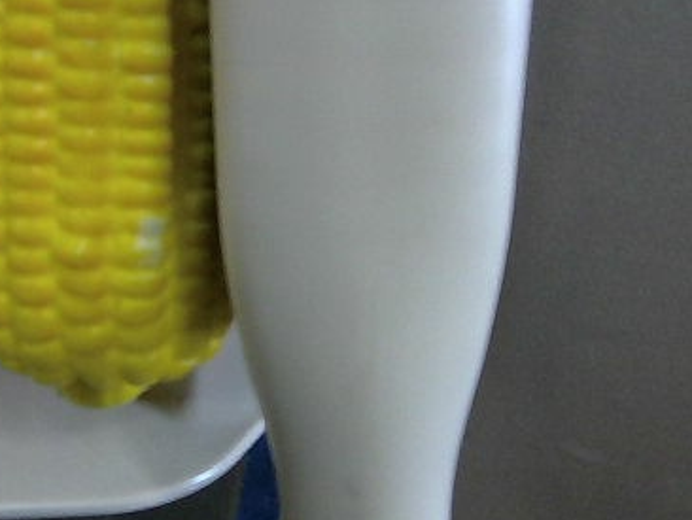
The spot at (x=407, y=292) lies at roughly 10.9 centimeters from the camera.
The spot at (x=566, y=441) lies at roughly 20.7 centimeters from the camera.
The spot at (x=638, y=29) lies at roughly 17.8 centimeters from the camera.
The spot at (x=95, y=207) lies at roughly 12.4 centimeters from the camera.
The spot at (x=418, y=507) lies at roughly 11.7 centimeters from the camera.
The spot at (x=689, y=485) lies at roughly 21.3 centimeters from the camera.
